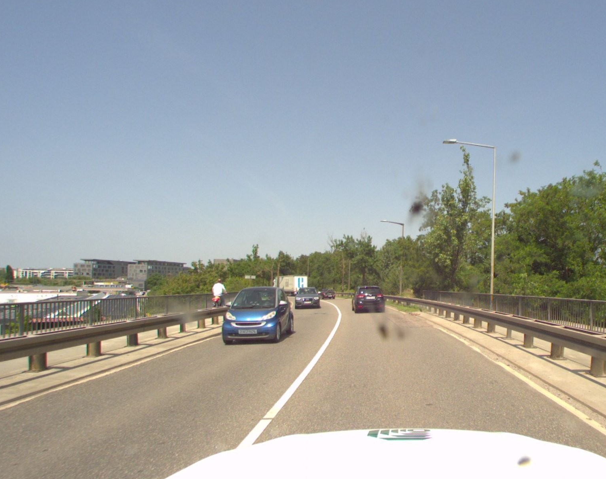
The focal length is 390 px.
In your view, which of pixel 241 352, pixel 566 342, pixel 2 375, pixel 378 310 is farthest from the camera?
pixel 378 310

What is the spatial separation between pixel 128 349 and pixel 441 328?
887 centimetres

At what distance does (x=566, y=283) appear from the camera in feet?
52.8

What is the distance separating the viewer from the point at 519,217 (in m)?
20.3

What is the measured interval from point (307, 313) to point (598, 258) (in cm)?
1701

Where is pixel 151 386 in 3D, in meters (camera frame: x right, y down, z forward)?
(-2.27, 2.28, 6.52)

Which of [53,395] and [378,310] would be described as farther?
[378,310]

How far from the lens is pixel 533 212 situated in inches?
755

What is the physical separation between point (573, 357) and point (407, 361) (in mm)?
3128

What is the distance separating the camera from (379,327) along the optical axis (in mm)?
13369

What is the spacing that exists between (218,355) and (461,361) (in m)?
5.44

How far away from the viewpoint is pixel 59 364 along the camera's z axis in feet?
27.1

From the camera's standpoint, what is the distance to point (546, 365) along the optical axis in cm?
563

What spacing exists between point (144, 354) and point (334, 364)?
4545 mm

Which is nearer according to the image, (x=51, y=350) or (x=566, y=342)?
(x=566, y=342)

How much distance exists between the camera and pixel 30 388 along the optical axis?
663 cm

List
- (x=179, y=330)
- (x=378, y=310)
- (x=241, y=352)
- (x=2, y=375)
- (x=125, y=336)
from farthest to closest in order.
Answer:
(x=378, y=310) → (x=179, y=330) → (x=125, y=336) → (x=241, y=352) → (x=2, y=375)

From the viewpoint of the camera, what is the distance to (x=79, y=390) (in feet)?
21.6

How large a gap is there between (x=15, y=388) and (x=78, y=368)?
1.36 meters

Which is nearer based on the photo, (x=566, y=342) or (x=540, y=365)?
(x=566, y=342)

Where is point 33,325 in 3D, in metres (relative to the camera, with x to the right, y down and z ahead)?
(-6.51, 2.21, 11.37)

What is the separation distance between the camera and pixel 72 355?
30.3 ft

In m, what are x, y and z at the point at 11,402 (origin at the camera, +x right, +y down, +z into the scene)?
(-3.81, 2.22, 6.10)
